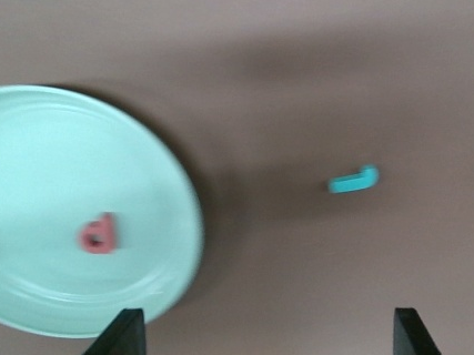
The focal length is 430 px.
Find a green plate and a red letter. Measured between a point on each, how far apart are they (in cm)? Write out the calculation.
Green plate: pixel (6, 140), depth ≈ 29.1 cm
Red letter: pixel (99, 236), depth ≈ 32.3 cm
Offset in the image plane ≈ 8.7 cm
Depth offset = 32.3 - 29.1 = 3.2 cm
Distance = √(offset in the image plane² + depth offset²) = √(8.7² + 3.2²) = 9.3 cm
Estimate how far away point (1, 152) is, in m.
0.295
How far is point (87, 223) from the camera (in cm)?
31.9
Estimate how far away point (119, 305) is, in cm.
33.9
